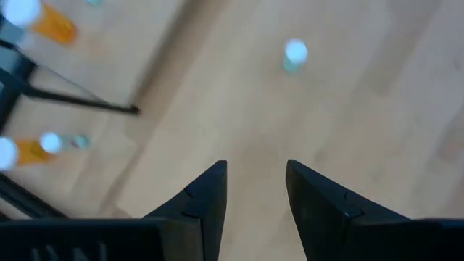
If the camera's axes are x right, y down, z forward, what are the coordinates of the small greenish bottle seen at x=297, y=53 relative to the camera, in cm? (8.2, -10.3, 30.0)
